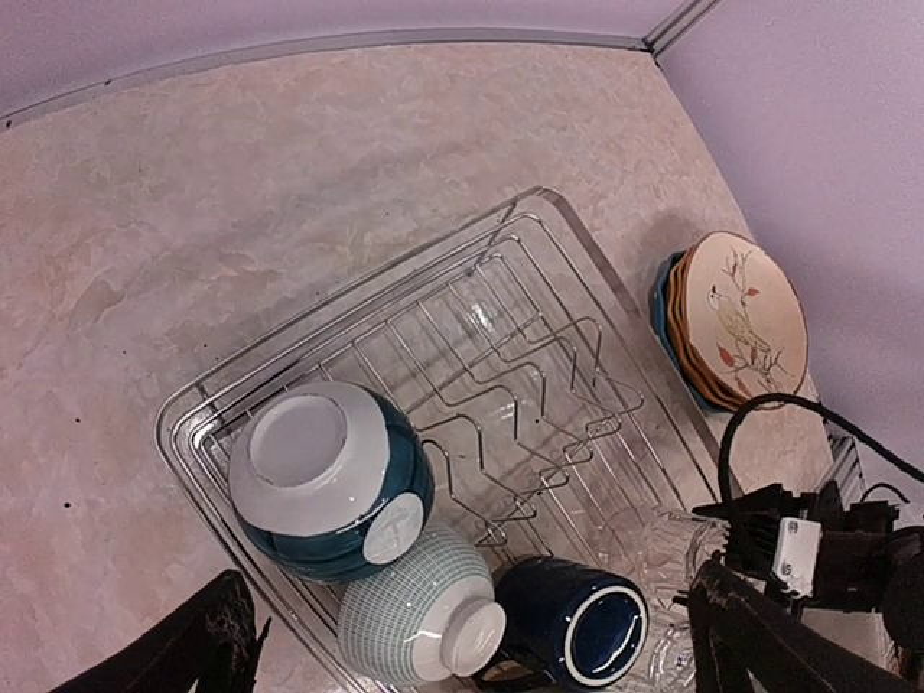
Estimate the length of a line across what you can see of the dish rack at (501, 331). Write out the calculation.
Real size ≈ 25.1 cm
Edges: (345, 288), (504, 561)
Size in pixels = √((504 − 345)² + (561 − 288)²) = 316 px
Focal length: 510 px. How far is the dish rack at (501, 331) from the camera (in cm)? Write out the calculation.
Distance = focal length × real size ÷ size in pixels = 510 × 25.1 ÷ 316 = 40.5 cm
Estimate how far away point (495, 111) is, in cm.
49.9
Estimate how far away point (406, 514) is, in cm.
24.2
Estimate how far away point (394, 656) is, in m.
0.237
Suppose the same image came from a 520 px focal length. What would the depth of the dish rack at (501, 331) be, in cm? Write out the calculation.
Distance = focal length × real size ÷ size in pixels = 520 × 25.1 ÷ 316 = 41.3 cm
